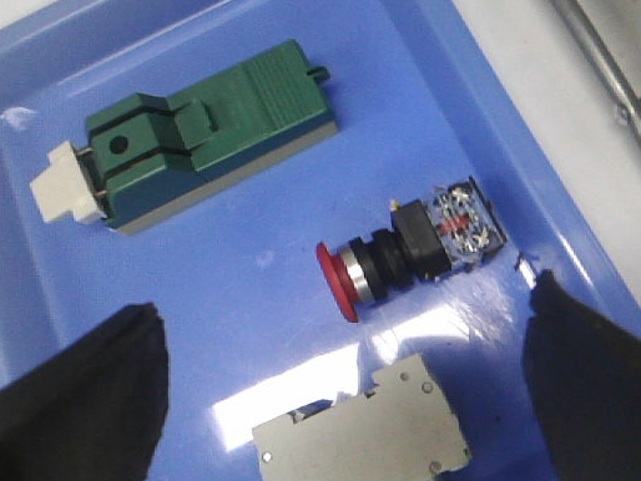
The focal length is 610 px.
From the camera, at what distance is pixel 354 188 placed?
11.61 inches

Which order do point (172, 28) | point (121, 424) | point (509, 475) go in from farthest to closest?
1. point (172, 28)
2. point (509, 475)
3. point (121, 424)

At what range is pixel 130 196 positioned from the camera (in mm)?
274

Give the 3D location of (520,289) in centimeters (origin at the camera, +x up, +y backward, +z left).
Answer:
(-2.2, -27.2, -8.9)

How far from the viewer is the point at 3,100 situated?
330 mm

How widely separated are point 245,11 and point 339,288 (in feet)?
0.55

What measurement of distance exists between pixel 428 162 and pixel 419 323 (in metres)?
0.08

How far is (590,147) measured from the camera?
280 mm

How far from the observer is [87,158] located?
0.929 ft

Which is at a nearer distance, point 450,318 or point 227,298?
point 450,318

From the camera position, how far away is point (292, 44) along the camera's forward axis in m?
0.28

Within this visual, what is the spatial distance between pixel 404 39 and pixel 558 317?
22.5cm

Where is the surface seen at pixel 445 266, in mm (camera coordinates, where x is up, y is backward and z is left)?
(-11, -255, -52)

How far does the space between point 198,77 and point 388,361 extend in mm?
176

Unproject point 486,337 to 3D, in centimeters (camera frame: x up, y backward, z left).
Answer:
(-4.3, -27.1, -7.4)

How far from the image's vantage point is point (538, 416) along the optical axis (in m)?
0.12

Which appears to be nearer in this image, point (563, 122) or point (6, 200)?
point (563, 122)

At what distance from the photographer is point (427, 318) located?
27.8 cm

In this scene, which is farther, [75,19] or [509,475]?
[75,19]

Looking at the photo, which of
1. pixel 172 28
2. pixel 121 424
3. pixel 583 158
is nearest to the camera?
pixel 121 424

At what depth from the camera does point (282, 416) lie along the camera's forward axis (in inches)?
9.70

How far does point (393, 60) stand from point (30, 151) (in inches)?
7.77

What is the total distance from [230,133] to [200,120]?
16 millimetres
